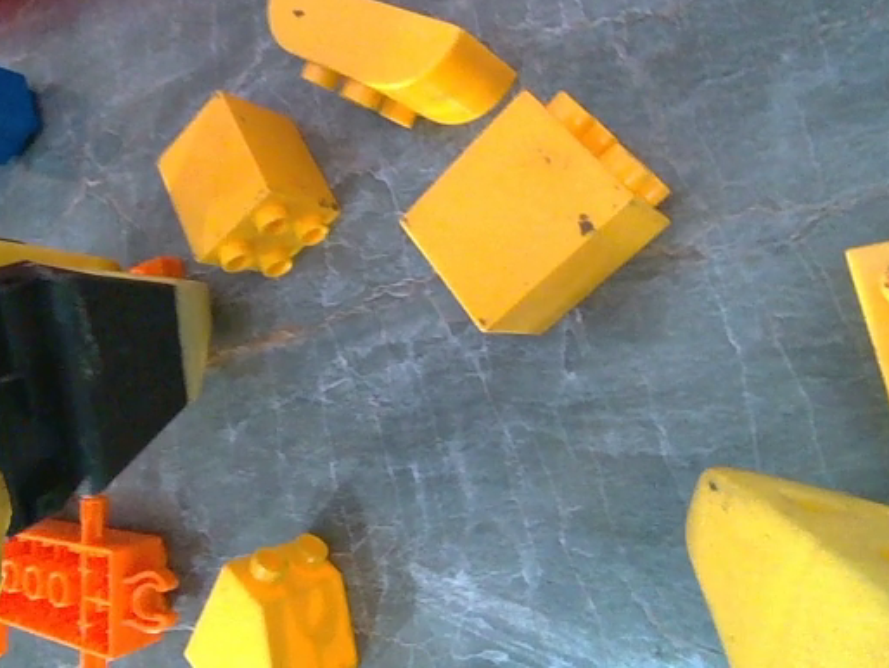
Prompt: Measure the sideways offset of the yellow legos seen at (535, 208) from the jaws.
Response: right: 36 mm

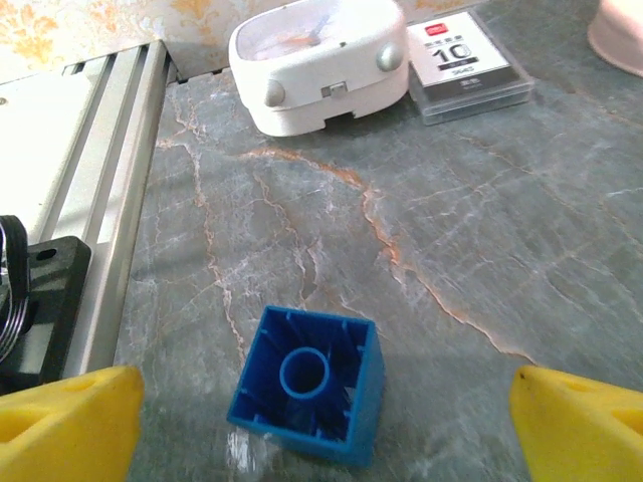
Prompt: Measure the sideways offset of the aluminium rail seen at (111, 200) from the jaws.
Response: left: 121 mm

